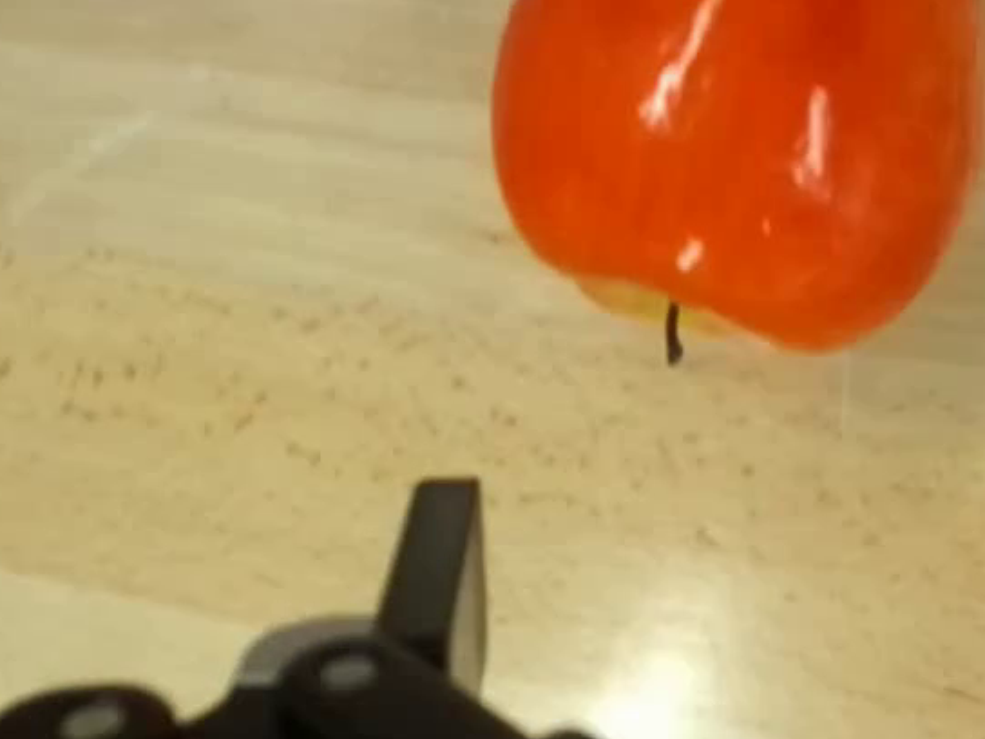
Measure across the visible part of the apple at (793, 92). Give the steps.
True size ≈ 7.3 cm
Edge pixels: (491, 92), (984, 92)
Size in pixels = 984 - 491 = 493 px
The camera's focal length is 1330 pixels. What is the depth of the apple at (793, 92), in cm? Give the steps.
Depth = focal length × true size / size in pixels = 1330 × 7.3 / 493 = 19.7 cm
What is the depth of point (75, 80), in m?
0.28
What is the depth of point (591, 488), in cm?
28.8
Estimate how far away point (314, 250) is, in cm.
28.5
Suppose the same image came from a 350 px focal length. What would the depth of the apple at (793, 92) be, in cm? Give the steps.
Depth = focal length × true size / size in pixels = 350 × 7.3 / 493 = 5.2 cm
